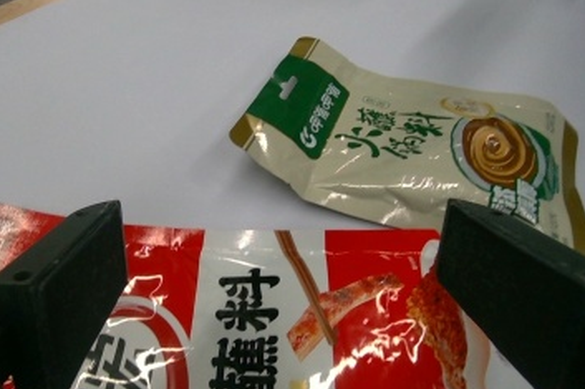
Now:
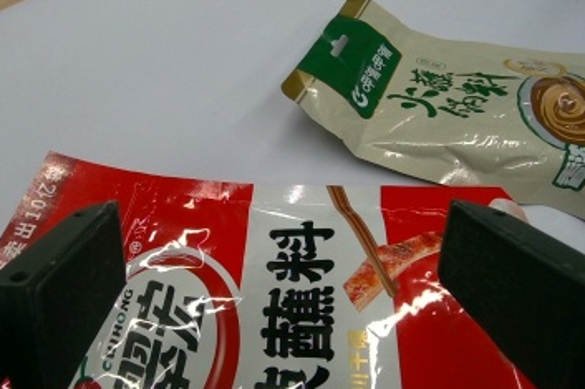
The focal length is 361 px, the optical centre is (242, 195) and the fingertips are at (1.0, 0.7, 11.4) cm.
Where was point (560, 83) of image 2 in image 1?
[489, 124]
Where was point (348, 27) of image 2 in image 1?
[298, 68]
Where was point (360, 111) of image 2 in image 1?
[308, 153]
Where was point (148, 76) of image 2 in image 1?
[103, 118]
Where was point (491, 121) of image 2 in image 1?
[427, 162]
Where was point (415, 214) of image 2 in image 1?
[356, 258]
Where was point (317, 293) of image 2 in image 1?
[262, 343]
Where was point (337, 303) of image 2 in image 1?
[280, 353]
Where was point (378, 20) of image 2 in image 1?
[327, 59]
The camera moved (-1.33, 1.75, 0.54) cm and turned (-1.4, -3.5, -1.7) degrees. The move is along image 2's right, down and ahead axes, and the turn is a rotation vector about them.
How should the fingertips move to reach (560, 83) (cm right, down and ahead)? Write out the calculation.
Same point in image 1: (489, 124)
Lens distortion: small
Corrected for the turn = (489, 124) rotated by (1.4, 3.5, 1.7) degrees = (526, 119)
Disparity in y = 119 - 83 = 36 px
Pixels from centre = 119 - 195 = -76 px
Depth = (focal length · move down - pixels from centre · move ahead) / disparity = (361 · 1.75 - (-76) · 0.54) / 36 = (631.75 - (-41.04)) / 36 = 672.79 / 36 = 18.7 cm
Right of the camera ≈ 16.7 cm
Down from the camera ≈ -5.9 cm
From the fingertips = (right, down, depth) - fingertips = (16.7, -5.9, 18.7) - (1.0, 0.7, 11.4) = (15.7, -6.6, 7.3) cm
Between the fingers? no
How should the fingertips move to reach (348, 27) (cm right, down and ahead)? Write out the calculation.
Same point in image 1: (298, 68)
Lens distortion: small
Corrected for the turn = (298, 68) rotated by (1.4, 3.5, 1.7) degrees = (325, 59)
Disparity in y = 59 - 27 = 32 px
Pixels from centre = 59 - 195 = -136 px
Depth = (focal length · move down - pixels from centre · move ahead) / disparity = (361 · 1.75 - (-136) · 0.54) / 32 = (631.75 - (-73.44)) / 32 = 705.19 / 32 = 22.0 cm
Right of the camera = (x - centre x) · depth / focal length = (348 - 242) · 22.0 / 361 = 6.5 cm
Down from the camera = (y - centre y) · depth / focal length = (27 - 195) · 22.0 / 361 = -10.2 cm
From the fingertips = (right, down, depth) - fingertips = (6.5, -10.2, 22.0) - (1.0, 0.7, 11.4) = (5.5, -10.9, 10.6) cm
Between the fingers? no
